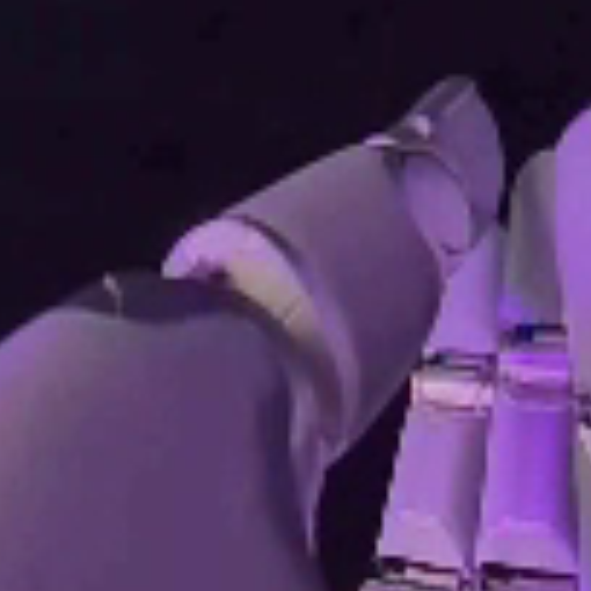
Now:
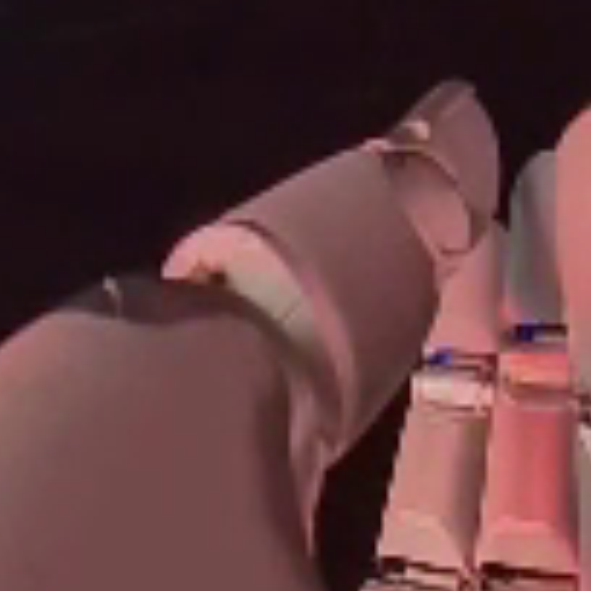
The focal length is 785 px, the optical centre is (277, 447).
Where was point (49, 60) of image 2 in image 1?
[61, 26]
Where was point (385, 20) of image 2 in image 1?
out of view
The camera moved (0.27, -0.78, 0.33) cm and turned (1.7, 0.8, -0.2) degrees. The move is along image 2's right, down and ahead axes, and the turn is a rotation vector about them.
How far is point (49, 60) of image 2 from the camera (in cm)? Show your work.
Same point in image 1: (61, 26)
Lens distortion: too large to triangulate
Depth ≈ 81.7 cm
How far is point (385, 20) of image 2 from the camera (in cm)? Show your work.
Same point in image 1: out of view, so can't triangulate
Depth ≈ 68.6 cm
